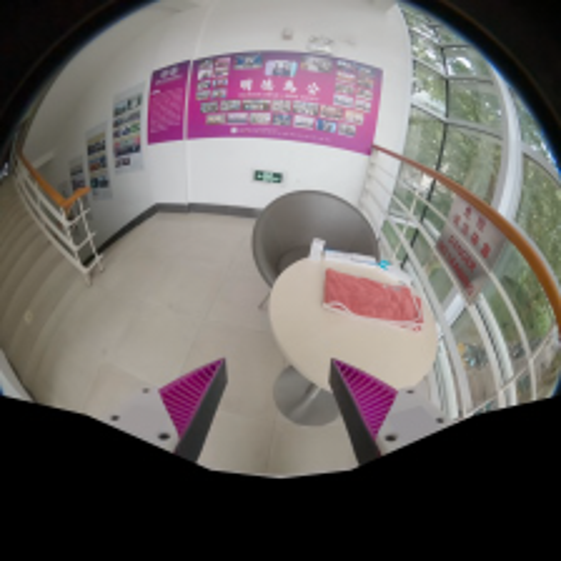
closer one? the point at (146, 256) / the pale tiled floor located at (138, 314)
The pale tiled floor located at (138, 314)
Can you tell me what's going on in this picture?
A two-fingered gripper is facing a round table and a grey chair on a landing with railings, large windows and a purple display on the wall.
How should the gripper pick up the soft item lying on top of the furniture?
Pinch a fold gently and lift.
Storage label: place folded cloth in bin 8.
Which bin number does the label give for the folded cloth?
The label says bin 8.
What's the depth to the towel located at (379, 294)? No need to be exact.
0.7 metres
Let me know whether the small round white worktop located at (306, 321) is farther from the camera than 0.47 metres. Answer yes or no.
Yes
Now determine: the point at (326, 457) or the point at (319, 236), which is farther from the camera?
The point at (319, 236)
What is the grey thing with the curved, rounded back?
It is a chair.
